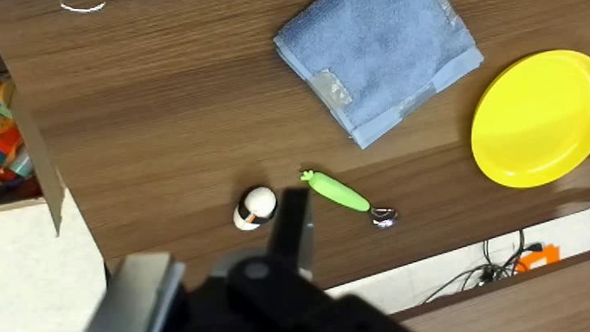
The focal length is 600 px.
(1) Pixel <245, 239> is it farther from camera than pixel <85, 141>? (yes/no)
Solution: Yes.
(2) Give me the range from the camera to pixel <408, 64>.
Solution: 62.9 cm.
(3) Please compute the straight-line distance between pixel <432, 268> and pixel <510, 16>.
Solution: 106.9 cm.
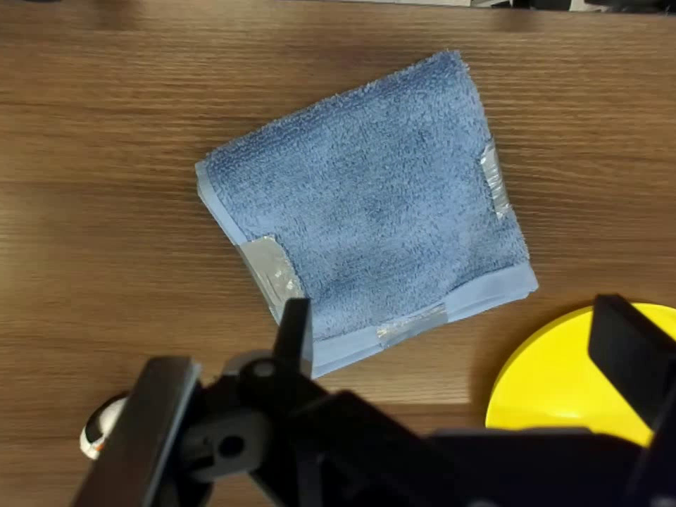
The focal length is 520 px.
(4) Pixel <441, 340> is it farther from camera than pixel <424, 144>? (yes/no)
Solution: Yes.
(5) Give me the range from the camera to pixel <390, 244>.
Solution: 33.8 cm.
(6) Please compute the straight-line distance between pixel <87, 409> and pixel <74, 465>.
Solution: 5.7 cm.
